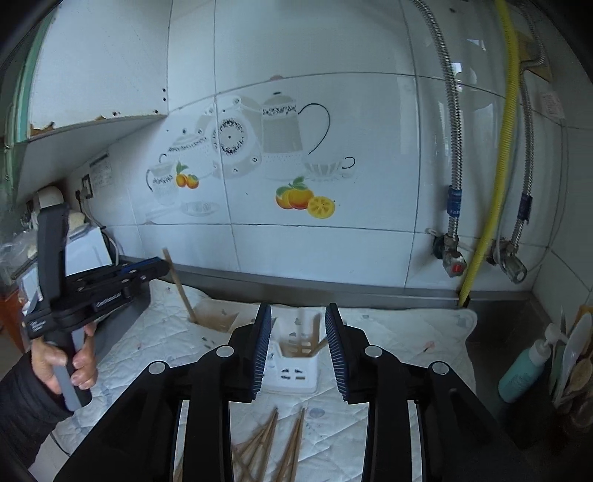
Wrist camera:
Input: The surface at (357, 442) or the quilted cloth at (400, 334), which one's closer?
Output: surface at (357, 442)
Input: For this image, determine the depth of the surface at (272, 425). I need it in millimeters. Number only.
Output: 271
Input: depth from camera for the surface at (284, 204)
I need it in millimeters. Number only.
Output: 379
